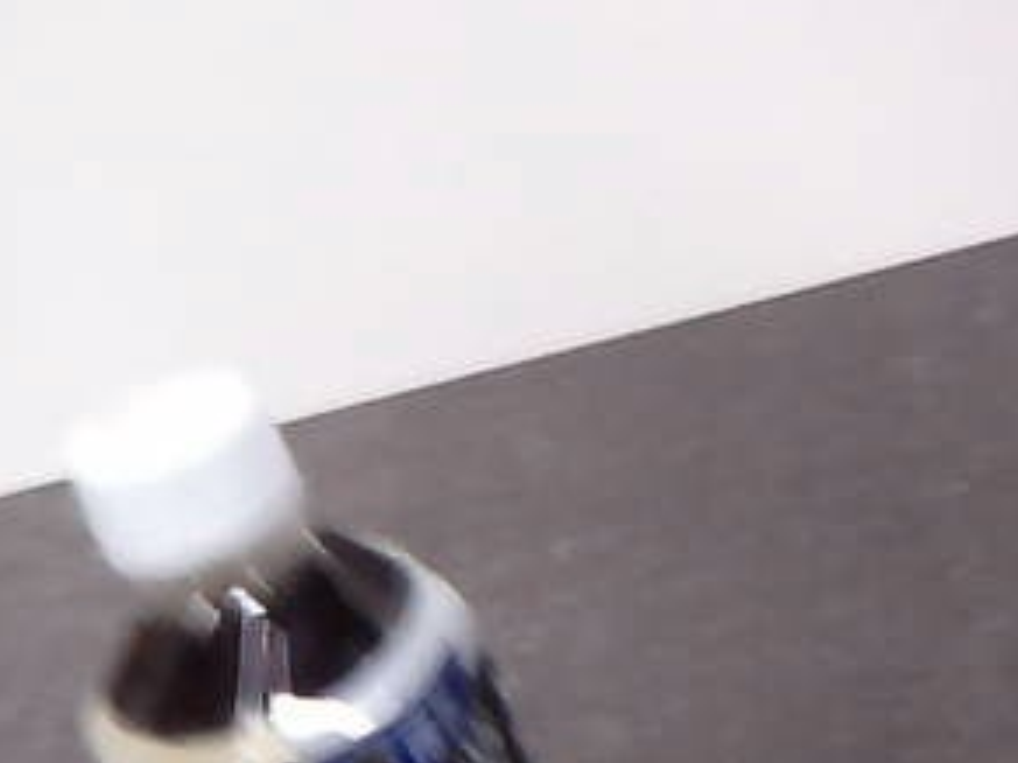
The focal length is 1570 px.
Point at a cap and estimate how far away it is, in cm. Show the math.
Location: (183, 474)
Edges: (87, 523), (275, 430)
Span in pixels = √((275 - 87)² + (523 - 430)²) = 210 px
True span ≈ 3.1 cm
Distance = focal length · true span / span in pixels = 1570 · 3.1 / 210 = 23.2 cm
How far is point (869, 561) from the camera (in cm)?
51.1
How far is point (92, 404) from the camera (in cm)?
82.6
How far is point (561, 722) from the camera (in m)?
0.491
